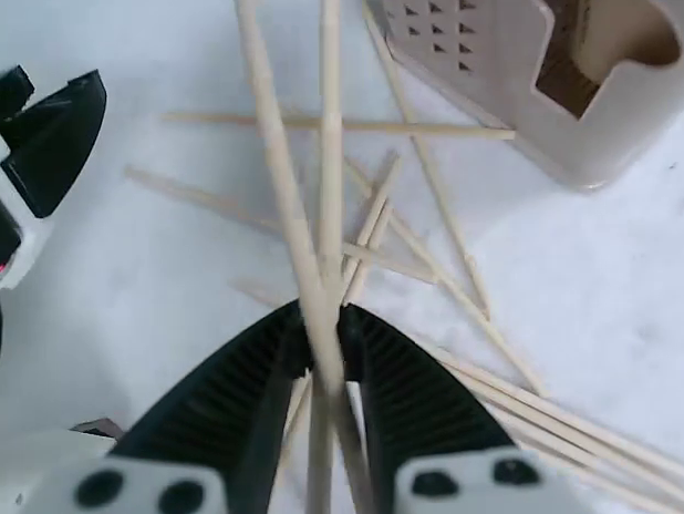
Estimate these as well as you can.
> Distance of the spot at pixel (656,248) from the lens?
Seen from the camera, the spot at pixel (656,248) lies at a depth of 0.226 m.
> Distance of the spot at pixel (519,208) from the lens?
Seen from the camera, the spot at pixel (519,208) lies at a depth of 0.244 m.
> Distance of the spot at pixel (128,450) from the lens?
Seen from the camera, the spot at pixel (128,450) lies at a depth of 0.085 m.
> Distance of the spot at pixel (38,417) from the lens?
Seen from the camera, the spot at pixel (38,417) lies at a depth of 0.288 m.
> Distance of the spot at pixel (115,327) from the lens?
Seen from the camera, the spot at pixel (115,327) lies at a depth of 0.288 m.
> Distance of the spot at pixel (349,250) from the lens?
Seen from the camera, the spot at pixel (349,250) lies at a depth of 0.262 m.
